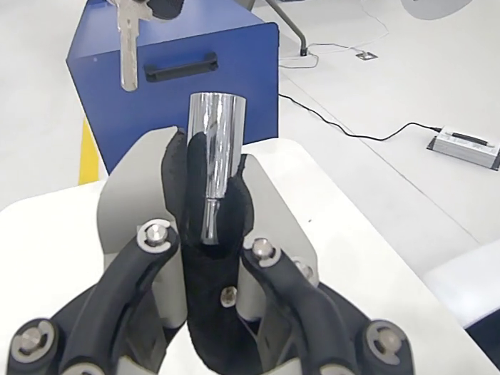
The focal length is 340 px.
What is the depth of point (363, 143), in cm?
171.5
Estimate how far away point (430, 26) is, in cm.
282.2
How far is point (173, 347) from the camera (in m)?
0.40
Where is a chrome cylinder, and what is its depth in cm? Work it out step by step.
Position in the image: (216, 115)
Edges: (204, 243), (218, 92)
Apparent size = sqrt((218 - 204)^2 + (243 - 92)^2) = 152 px
Real size: about 5.1 cm
Distance = focal length * real size / apparent size = 340 * 5.1 / 152 = 11.4 cm
